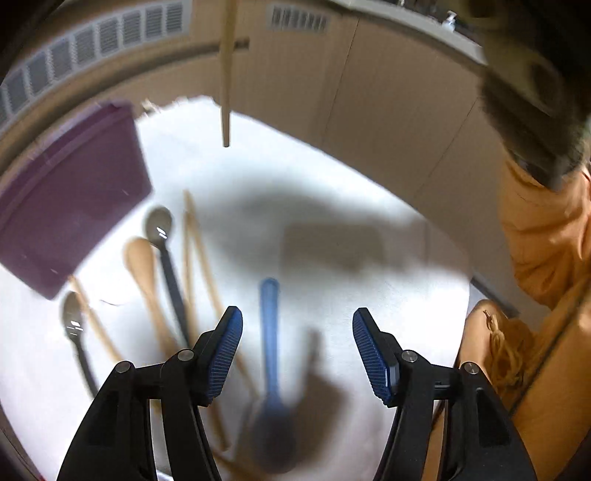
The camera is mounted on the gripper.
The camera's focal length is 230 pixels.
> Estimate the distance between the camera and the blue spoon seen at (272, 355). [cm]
About 15.4 centimeters
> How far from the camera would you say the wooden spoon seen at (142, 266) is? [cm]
About 16.1 centimeters
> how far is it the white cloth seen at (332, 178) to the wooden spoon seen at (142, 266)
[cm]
About 23.1 centimeters
